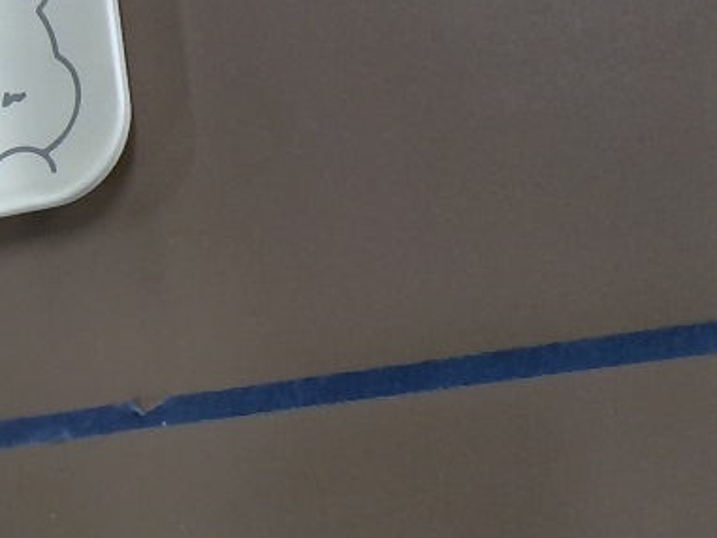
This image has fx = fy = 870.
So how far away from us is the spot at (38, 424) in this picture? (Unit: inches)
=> 12.2 inches
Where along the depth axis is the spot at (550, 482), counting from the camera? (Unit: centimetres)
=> 27.9 centimetres
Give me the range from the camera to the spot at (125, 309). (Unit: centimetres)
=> 30.6 centimetres
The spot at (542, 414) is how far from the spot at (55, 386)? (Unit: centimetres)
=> 16.8 centimetres
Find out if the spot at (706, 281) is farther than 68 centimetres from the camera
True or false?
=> false
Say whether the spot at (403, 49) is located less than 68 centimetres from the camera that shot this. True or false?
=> true
